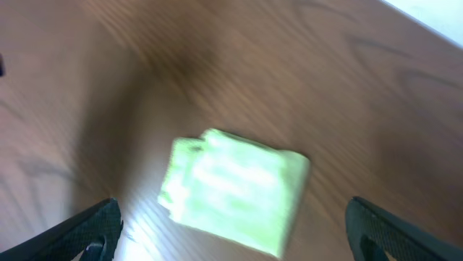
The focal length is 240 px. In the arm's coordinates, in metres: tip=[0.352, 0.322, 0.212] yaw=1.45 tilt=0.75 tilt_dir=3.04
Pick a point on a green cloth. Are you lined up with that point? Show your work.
Green cloth: pixel (234, 184)
Where the gripper would land if it went straight down: (233, 209)
Error right in the picture ≈ 0.001 m
Error up in the picture ≈ 0.029 m
Picture right, in the arm's axes = (cos(yaw), sin(yaw)) = (cos(1.45), sin(1.45)) = (0.121, 0.993)
Picture up, in the arm's axes = (-sin(yaw), cos(yaw)) = (-0.993, 0.121)
Move = error right * picture right + error up * picture up = 0.001 * (0.121, 0.993) + 0.029 * (-0.993, 0.121) = (-0.029, 0.005) m
New position = tip + move = (0.352, 0.322) + (-0.029, 0.005) = (0.323, 0.327) m
Length of the move = sqrt((-0.029)^2 + 0.005^2) = 0.029 m
Lined up (within 0.02 m)? 0.029 >= 0.02, so no
